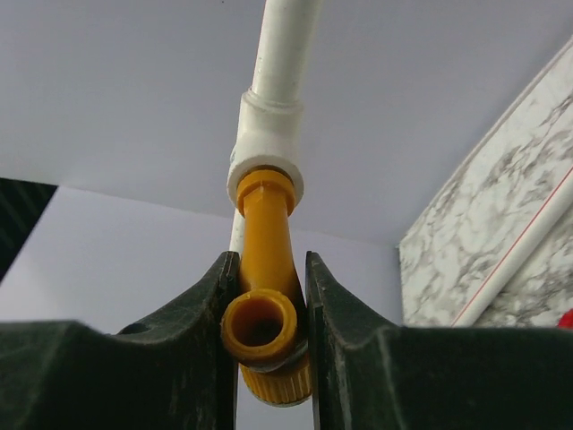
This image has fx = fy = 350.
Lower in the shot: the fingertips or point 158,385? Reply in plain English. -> In the shot, point 158,385 appears lower than the fingertips.
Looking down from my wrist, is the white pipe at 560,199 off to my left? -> nope
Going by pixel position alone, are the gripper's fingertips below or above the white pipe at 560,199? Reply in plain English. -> In the picture, the gripper's fingertips are below the white pipe at 560,199.
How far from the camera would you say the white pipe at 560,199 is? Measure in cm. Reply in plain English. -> Relative to the camera, the white pipe at 560,199 sits at a depth of 42.9 cm.
